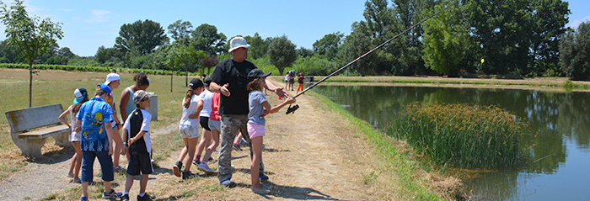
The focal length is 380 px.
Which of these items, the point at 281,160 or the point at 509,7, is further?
the point at 509,7

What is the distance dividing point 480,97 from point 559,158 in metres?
19.3

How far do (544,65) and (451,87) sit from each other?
26.0 m

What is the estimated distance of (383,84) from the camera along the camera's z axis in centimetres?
5038

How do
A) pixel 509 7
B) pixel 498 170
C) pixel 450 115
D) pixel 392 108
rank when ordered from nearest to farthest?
pixel 498 170 → pixel 450 115 → pixel 392 108 → pixel 509 7

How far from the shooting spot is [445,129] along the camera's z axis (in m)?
10.8

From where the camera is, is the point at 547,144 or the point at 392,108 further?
the point at 392,108

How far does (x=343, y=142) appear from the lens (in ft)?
30.6

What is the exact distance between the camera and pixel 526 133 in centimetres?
1375

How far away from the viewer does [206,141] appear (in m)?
6.32

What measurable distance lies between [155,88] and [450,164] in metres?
22.8

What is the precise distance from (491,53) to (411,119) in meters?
57.3

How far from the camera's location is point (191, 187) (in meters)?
5.17

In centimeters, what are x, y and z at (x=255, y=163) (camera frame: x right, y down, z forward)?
(-50, 80, 482)

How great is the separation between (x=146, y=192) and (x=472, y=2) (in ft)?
219

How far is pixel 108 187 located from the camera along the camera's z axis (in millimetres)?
4680

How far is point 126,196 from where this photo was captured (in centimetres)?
455

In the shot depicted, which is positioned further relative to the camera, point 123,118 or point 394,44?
point 394,44

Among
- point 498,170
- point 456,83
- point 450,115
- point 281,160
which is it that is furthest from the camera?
point 456,83

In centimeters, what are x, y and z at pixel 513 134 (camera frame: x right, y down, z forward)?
(636, 98, 1105)

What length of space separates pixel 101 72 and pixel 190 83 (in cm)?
6209

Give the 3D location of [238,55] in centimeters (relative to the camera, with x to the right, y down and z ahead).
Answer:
(-74, -58, 496)

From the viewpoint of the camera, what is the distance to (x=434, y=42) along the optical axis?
6034cm
